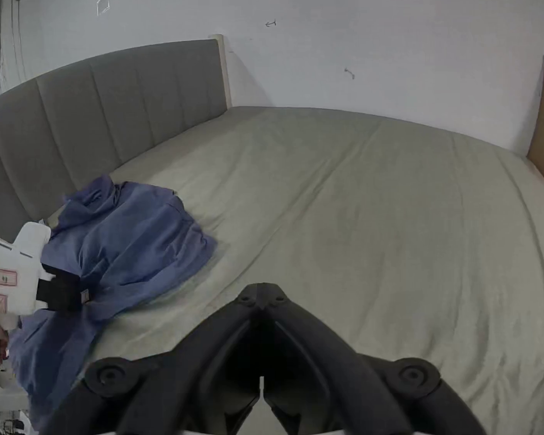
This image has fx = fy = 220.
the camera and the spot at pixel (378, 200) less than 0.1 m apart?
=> No.
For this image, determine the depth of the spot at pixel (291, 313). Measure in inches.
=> About 3.3 in.
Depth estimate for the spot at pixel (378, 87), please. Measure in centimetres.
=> About 69.8 cm.
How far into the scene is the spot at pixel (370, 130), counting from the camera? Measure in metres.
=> About 0.617 m.
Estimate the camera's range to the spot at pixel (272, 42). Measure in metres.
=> About 0.733 m.
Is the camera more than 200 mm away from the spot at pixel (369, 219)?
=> Yes.
